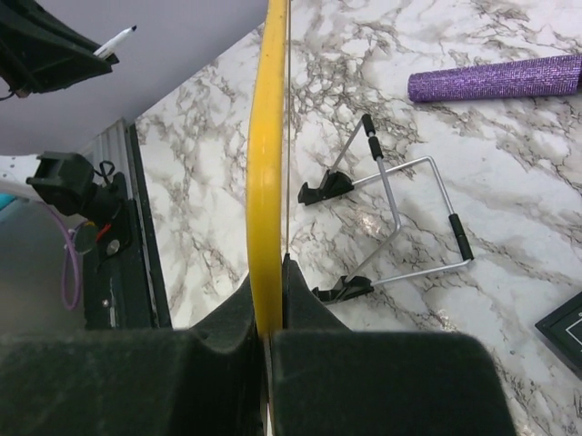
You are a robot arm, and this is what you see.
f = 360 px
(1) What's the distance from my viewpoint to the spot at pixel (35, 197) (cm)?
Solution: 56.4
(2) What distance is the spot at pixel (291, 285) from the camera at (cm)?
Solution: 11.0
(3) What is the depth value of the spot at pixel (264, 288) (cm)?
Solution: 7.6
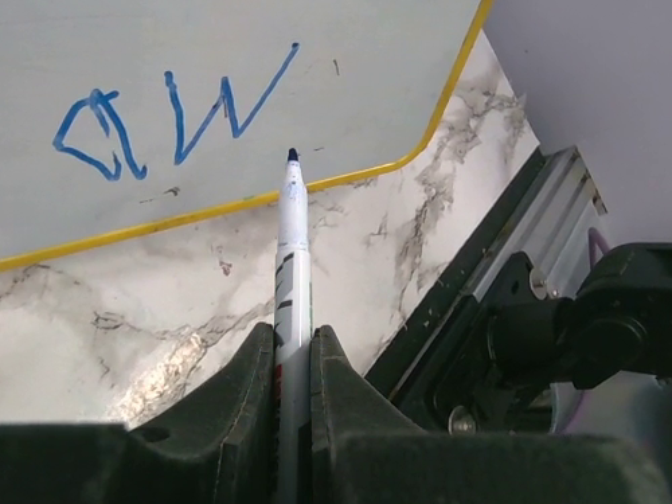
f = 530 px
(4) What's the distance from my viewpoint to the spot at pixel (34, 152) (cm)?
Solution: 16.1
(5) What distance is the spot at pixel (250, 448) from the camera at (cm)?
Solution: 8.2
(6) What is the depth value of the spot at pixel (325, 43) (cm)?
Solution: 19.0
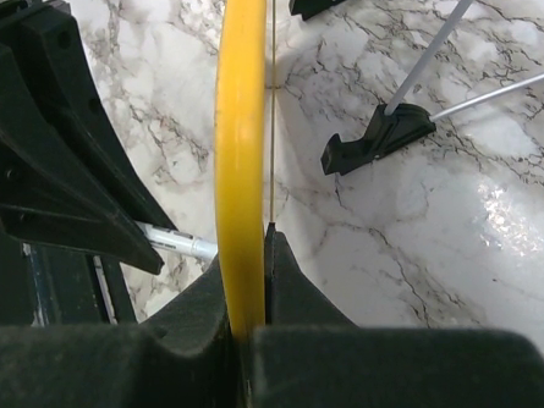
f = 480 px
(7) What's the distance from my viewpoint to the spot at pixel (21, 119) (cm)?
Solution: 19.3
(8) What distance is the spot at pixel (485, 189) from the camera at (cm)?
Solution: 27.9
(9) What is the depth value of the spot at pixel (275, 244) (cm)?
Solution: 13.1
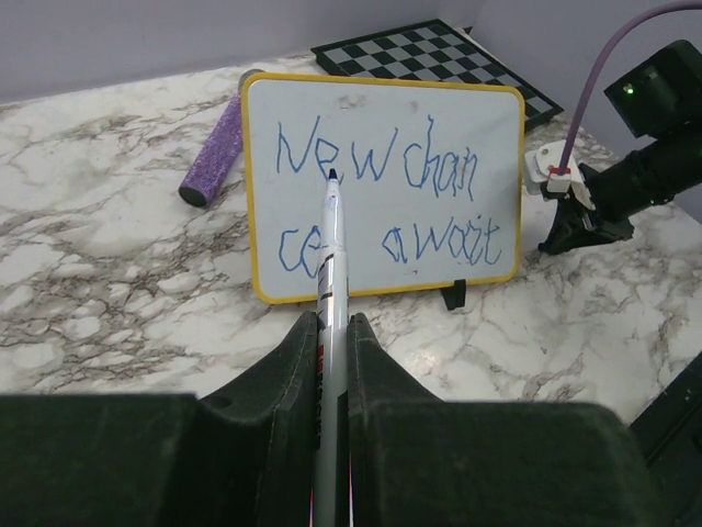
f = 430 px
(10) What's the distance from my viewpoint to the spot at pixel (624, 56) (cm)?
Solution: 70.6
(11) What distance is the spot at pixel (395, 115) from the camera at (cm)?
Solution: 42.2
(12) What is the depth value of the spot at pixel (565, 276) (cm)?
Solution: 54.6
